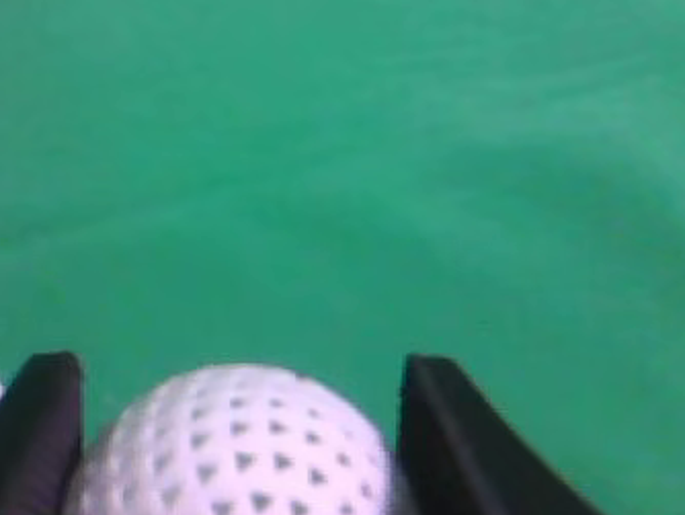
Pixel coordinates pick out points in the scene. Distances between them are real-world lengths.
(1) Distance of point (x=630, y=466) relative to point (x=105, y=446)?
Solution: It comes to 0.196 metres.
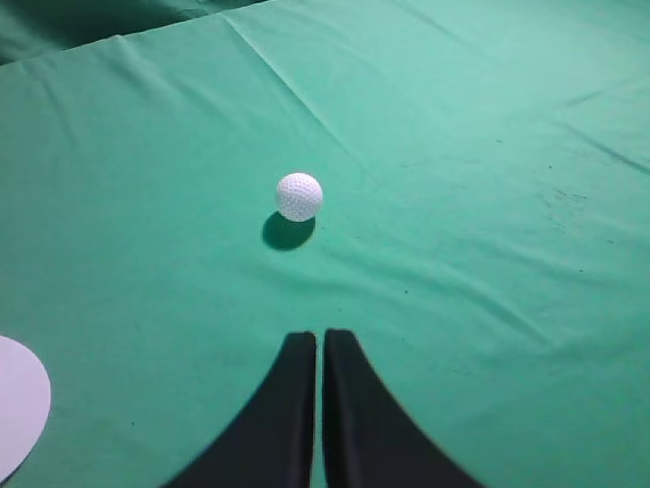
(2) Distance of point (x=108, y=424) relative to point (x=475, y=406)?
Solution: It comes to 0.231 metres.
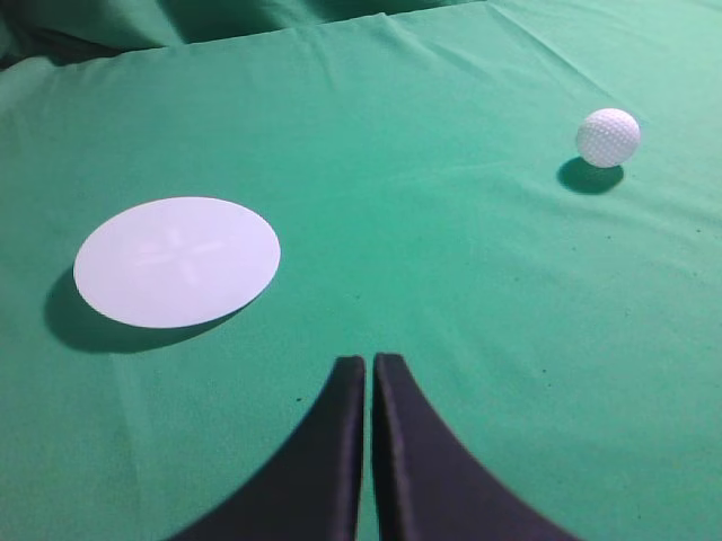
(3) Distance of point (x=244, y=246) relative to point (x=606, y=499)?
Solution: It comes to 0.235 metres.
